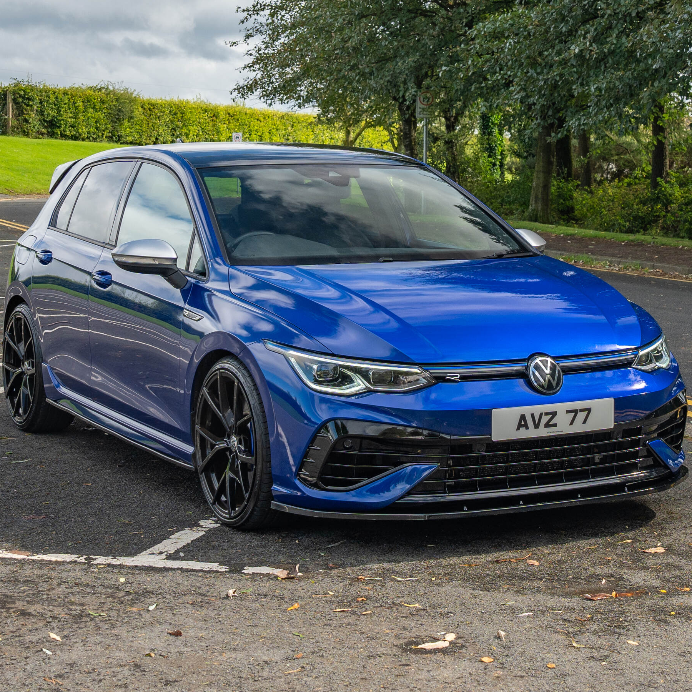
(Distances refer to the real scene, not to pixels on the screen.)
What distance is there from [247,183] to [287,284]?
1.04 meters

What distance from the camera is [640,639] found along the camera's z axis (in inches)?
134

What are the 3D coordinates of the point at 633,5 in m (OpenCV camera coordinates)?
(4.84, -5.73, 17.58)

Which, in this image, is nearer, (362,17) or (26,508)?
(26,508)

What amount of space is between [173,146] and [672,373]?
3.07 metres

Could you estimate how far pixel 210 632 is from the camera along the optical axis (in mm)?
3484

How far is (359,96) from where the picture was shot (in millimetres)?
28706

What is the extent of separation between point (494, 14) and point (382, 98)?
6291mm

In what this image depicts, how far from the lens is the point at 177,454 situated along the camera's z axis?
501cm

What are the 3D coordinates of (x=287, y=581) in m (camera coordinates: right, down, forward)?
(-0.22, 0.90, 3.97)

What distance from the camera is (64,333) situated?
608 cm

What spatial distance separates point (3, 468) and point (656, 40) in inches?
533

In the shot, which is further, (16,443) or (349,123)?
(349,123)

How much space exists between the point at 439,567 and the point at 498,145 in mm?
39528

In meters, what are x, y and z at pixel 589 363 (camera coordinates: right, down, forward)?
(1.00, 0.07, 4.27)

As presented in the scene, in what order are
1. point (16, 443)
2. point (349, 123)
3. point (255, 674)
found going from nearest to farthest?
point (255, 674)
point (16, 443)
point (349, 123)

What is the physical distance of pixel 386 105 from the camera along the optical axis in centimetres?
3687

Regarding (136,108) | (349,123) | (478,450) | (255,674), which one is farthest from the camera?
(136,108)

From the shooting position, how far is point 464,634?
11.3ft

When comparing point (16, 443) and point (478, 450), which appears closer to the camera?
point (478, 450)

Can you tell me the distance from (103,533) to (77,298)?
5.70 feet

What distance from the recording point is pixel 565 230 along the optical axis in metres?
24.2

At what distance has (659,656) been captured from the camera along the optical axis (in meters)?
3.27
